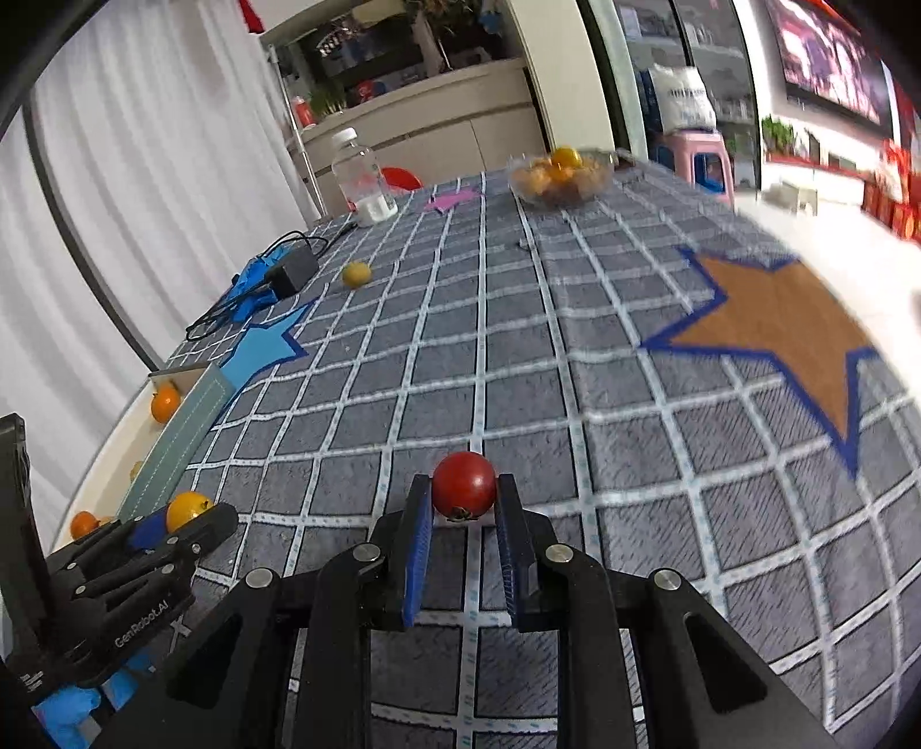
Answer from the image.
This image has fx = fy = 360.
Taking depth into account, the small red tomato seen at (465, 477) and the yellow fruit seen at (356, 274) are 26cm apart.
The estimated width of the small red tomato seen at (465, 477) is 2cm.
